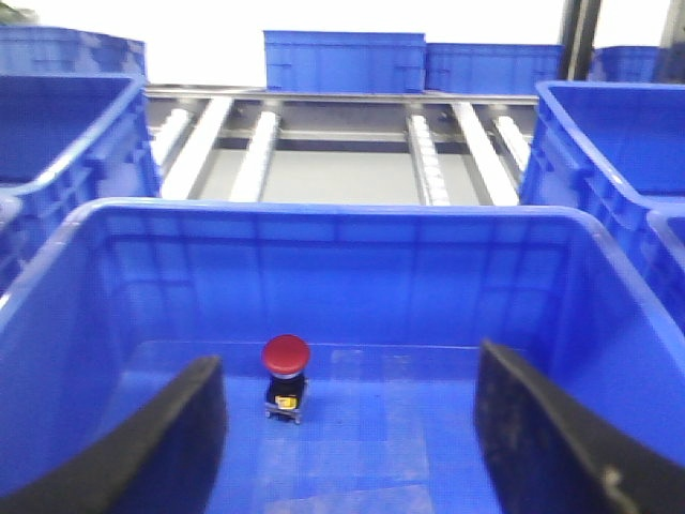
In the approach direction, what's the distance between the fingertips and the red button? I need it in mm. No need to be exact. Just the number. 272
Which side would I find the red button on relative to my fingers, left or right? left
